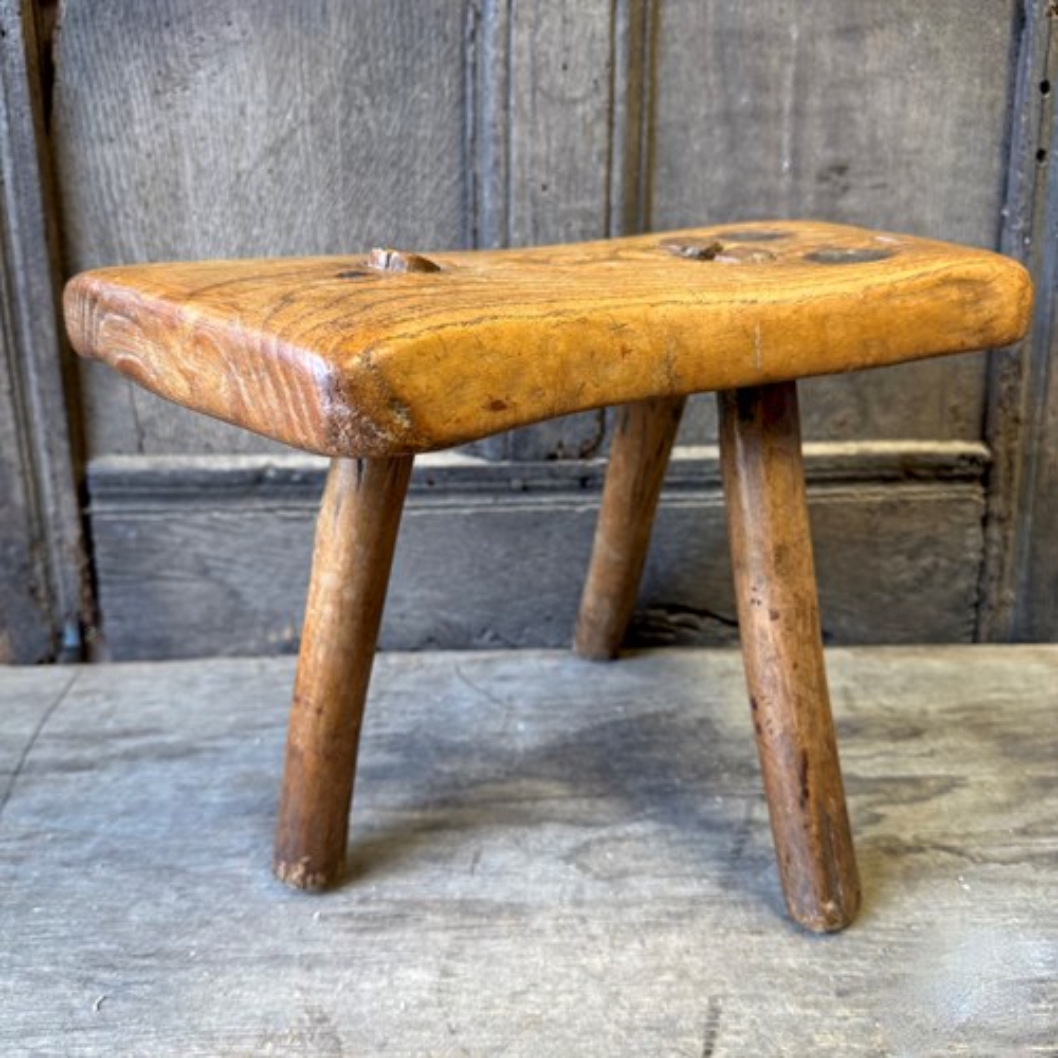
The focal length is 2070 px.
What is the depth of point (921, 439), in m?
1.003
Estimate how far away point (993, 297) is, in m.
0.743
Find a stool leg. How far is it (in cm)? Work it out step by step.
Position in the image: (788, 654)
Edge pixels: (754, 388), (822, 929)
Size in pixels = √((822 - 754)² + (929 - 388)²) = 545 px
Real size ≈ 20.0 cm
Depth = focal length · real size / size in pixels = 2070 · 20.0 / 545 = 76.0 cm
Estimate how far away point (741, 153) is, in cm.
95.4
